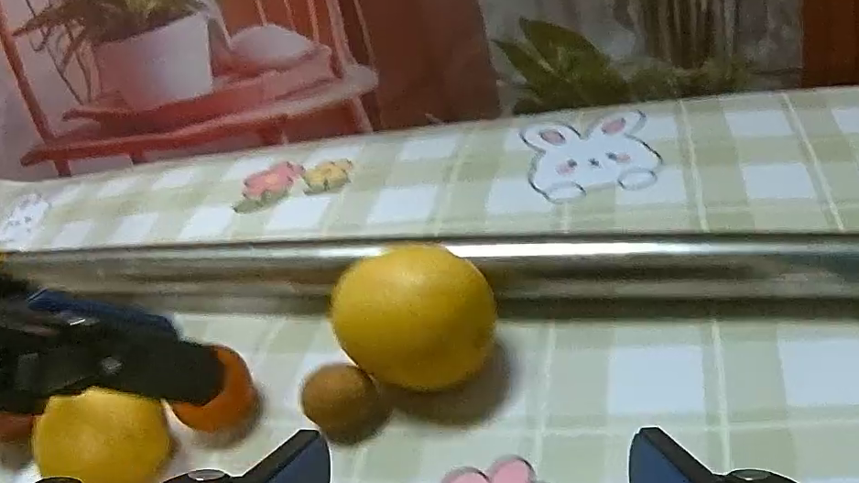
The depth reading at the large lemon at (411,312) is 0.235 meters.
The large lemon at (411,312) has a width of 0.061 meters.
